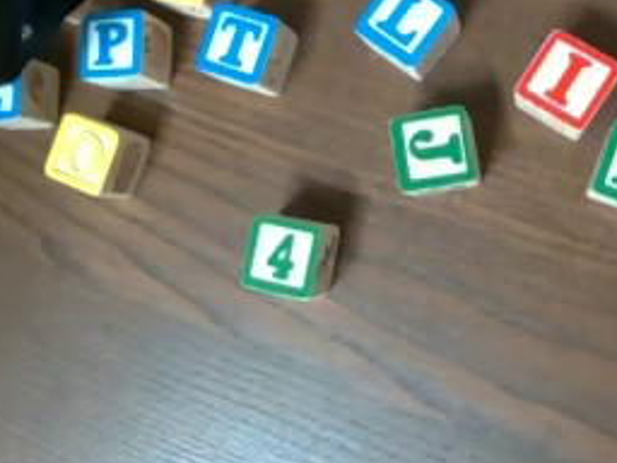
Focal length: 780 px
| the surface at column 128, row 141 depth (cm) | 34.5 |
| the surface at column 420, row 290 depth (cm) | 33.1 |
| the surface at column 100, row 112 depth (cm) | 37.4 |
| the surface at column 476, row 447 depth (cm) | 32.5 |
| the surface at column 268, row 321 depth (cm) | 35.0 |
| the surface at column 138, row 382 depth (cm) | 36.7 |
